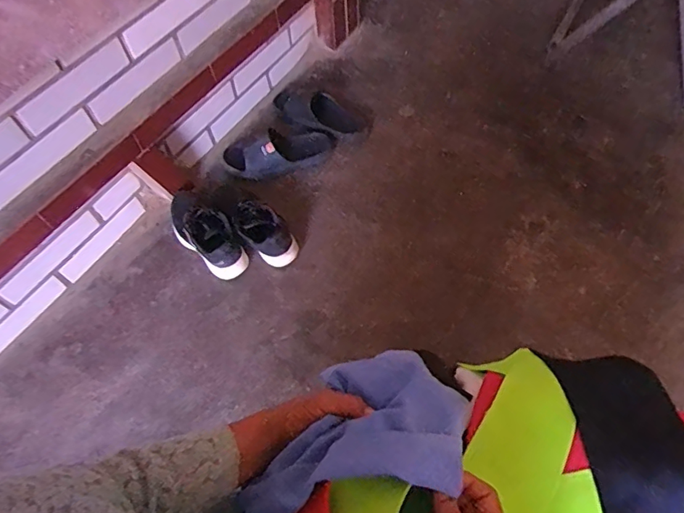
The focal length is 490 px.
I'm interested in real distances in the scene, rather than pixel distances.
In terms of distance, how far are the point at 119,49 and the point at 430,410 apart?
2.835ft

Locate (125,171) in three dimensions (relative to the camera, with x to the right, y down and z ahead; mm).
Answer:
(-459, -181, 1043)

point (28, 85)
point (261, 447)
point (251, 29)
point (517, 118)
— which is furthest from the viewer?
point (517, 118)

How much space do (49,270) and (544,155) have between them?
1.22m

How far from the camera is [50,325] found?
1.05m

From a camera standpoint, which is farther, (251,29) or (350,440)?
(251,29)

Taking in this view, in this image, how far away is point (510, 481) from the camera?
49.0 centimetres

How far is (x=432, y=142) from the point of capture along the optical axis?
127.8 cm

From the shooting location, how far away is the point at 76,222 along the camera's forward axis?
3.366 ft

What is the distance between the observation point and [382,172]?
4.013 ft

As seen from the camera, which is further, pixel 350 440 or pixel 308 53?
pixel 308 53

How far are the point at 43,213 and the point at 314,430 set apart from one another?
2.365 ft

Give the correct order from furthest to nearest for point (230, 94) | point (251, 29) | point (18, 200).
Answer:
point (230, 94), point (251, 29), point (18, 200)

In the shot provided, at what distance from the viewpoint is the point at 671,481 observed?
48.7 cm

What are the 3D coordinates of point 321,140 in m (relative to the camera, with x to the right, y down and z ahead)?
(-0.051, -0.294, 1.241)

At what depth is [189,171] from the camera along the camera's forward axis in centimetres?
126.9

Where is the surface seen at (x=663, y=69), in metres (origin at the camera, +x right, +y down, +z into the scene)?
(0.835, -0.485, 1.273)

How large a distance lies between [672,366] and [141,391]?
105.4 cm

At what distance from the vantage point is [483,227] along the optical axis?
3.776 ft

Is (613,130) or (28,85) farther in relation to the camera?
(613,130)

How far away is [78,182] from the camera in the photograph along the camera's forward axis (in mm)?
947

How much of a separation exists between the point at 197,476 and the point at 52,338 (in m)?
0.75

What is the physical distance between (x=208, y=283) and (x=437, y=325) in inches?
20.06
